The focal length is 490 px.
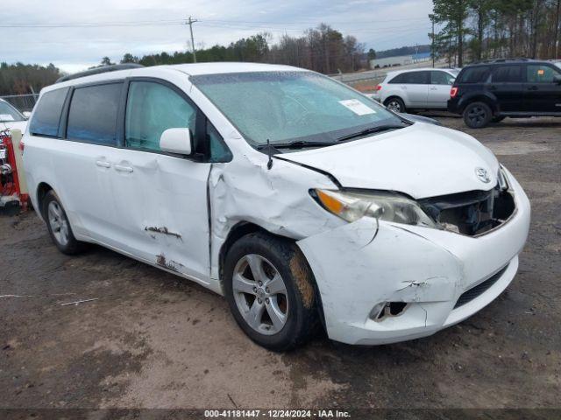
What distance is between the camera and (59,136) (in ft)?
15.7

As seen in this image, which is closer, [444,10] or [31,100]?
[31,100]

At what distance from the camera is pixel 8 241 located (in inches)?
239

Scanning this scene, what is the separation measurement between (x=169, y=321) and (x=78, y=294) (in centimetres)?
115

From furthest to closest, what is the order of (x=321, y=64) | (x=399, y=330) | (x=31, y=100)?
(x=321, y=64), (x=31, y=100), (x=399, y=330)

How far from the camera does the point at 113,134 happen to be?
13.2 ft

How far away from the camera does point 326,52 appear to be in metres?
64.8

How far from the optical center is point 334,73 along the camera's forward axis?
64875mm

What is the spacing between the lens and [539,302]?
3.40 m

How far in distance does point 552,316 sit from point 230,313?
2.17 metres

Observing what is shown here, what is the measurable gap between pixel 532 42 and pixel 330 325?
136 feet

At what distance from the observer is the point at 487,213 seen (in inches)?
117

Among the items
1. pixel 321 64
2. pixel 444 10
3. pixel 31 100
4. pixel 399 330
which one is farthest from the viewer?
pixel 321 64

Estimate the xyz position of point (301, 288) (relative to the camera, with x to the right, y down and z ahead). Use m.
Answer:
(0.12, 0.43, 2.71)

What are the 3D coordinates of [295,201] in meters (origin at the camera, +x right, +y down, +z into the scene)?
(0.08, -0.04, 2.65)

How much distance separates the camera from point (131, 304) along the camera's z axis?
12.9 feet

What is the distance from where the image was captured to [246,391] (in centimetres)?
272

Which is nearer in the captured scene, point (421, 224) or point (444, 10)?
point (421, 224)

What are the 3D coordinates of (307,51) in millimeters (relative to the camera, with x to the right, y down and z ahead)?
(3456, -20565, 63781)

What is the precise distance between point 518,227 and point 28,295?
396cm

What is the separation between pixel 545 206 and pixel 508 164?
279 cm

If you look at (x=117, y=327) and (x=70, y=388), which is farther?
(x=117, y=327)

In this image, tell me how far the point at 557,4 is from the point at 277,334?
4014 centimetres
